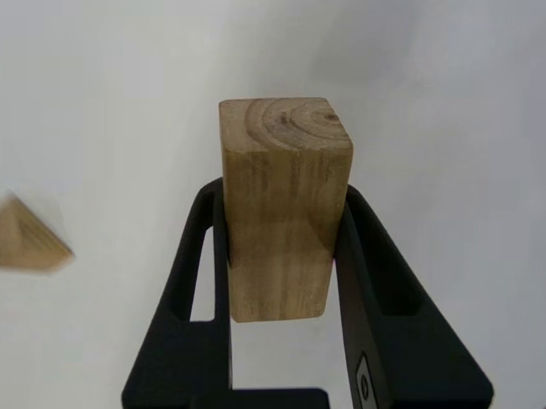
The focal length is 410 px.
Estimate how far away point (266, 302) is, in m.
0.118
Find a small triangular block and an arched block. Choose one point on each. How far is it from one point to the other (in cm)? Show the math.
Small triangular block: pixel (27, 243), depth ≈ 22.9 cm
Arched block: pixel (283, 211), depth ≈ 9.8 cm
Offset across the image ≈ 13.5 cm
Depth offset = 22.9 − 9.8 = 13.1 cm
Distance = √(offset across the image² + depth offset²) = √(13.5² + 13.1²) = 18.8 cm
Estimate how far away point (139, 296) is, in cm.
25.5
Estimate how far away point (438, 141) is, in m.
0.197
